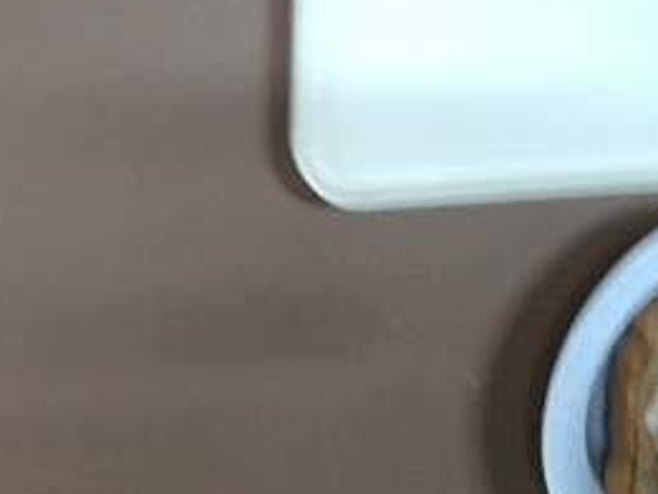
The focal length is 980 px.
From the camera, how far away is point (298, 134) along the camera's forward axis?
1.519ft

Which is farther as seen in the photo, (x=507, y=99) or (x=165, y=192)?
(x=507, y=99)

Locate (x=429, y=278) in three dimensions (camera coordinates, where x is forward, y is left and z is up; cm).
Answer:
(51.5, -5.0, -1.7)

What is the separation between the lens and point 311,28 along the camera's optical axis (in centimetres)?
45.7

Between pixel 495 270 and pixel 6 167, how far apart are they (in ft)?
0.84

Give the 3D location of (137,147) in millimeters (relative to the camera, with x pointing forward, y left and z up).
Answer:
(437, 86, 45)

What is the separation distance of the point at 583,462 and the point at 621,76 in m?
0.20

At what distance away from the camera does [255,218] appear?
46.7 centimetres

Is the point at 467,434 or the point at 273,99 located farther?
the point at 467,434

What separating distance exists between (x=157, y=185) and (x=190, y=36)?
67 millimetres

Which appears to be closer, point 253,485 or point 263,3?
point 263,3

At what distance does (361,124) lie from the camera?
0.48m

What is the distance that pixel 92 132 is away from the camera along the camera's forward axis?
0.43m

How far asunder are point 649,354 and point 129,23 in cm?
31.8

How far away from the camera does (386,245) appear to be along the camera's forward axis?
0.50m

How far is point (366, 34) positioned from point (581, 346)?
0.20m

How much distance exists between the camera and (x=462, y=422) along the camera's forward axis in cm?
54.3

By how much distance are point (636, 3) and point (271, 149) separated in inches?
7.99

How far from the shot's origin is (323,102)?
0.47m

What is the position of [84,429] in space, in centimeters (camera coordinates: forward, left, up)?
(45.3, 11.7, -8.7)

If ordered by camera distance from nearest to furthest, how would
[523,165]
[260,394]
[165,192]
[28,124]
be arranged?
1. [28,124]
2. [165,192]
3. [260,394]
4. [523,165]

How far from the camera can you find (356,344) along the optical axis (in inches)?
19.87

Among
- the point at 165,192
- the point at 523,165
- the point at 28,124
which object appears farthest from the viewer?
the point at 523,165
